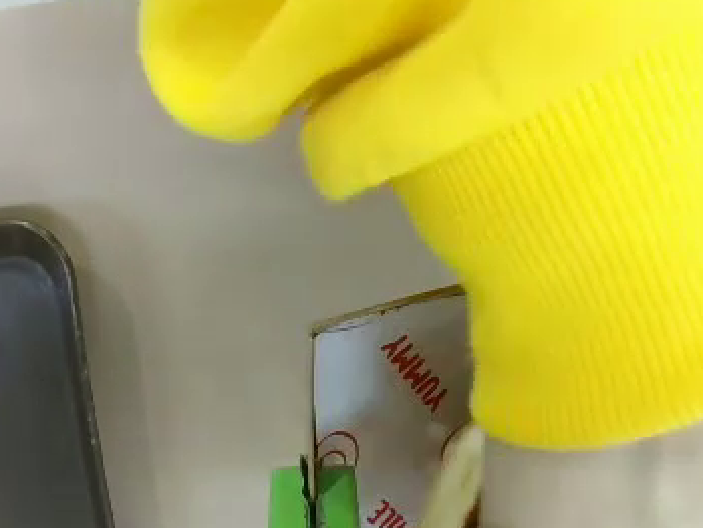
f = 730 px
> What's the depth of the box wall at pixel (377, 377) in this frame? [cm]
About 15.1 centimeters.
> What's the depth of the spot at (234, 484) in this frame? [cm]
About 36.3 centimeters.
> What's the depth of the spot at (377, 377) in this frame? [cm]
About 15.1 centimeters.
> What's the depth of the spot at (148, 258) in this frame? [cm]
About 34.3 centimeters.
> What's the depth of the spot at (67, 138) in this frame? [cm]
About 33.2 centimeters.
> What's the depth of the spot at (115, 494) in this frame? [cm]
About 35.9 centimeters.
